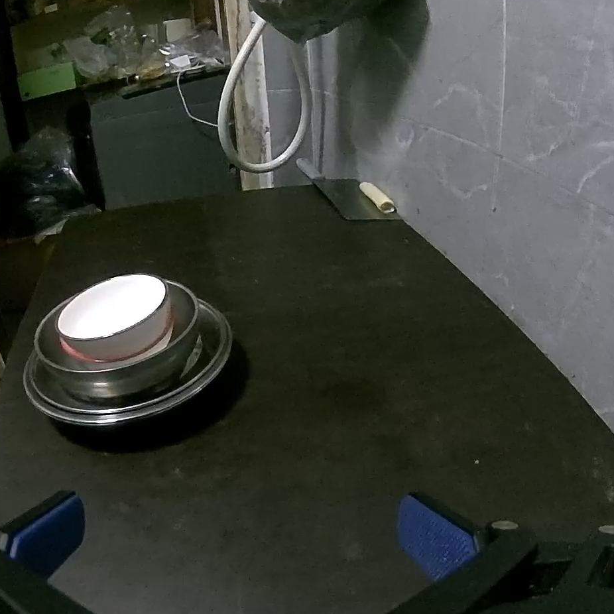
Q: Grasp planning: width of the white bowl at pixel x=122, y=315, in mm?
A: 85 mm
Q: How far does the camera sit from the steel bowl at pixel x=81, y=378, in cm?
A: 32.9 cm
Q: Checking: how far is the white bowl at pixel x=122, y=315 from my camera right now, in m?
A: 0.345 m
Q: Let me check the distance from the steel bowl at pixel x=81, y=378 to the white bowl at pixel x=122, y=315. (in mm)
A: 54 mm
